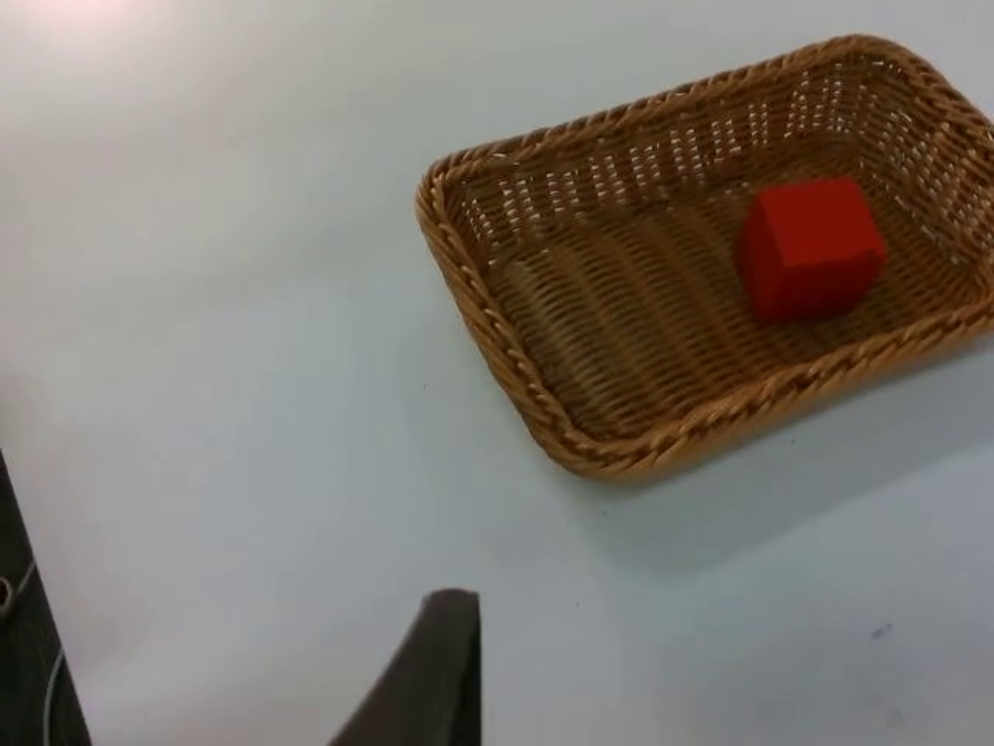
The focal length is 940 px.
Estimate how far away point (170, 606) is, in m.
0.41
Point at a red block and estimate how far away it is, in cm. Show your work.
Pixel: (809, 249)
Endpoints: (736, 260), (882, 241)
Size in the image = sqrt((882 - 736)^2 + (260 - 241)^2) = 147 px
Physical size ≈ 7.2 cm
Distance = focal length * physical size / size in the image = 940 * 7.2 / 147 = 46.0 cm
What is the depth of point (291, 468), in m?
0.45
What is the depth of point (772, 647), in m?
0.41
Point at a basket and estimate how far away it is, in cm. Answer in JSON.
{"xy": [581, 237], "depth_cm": 51.0}
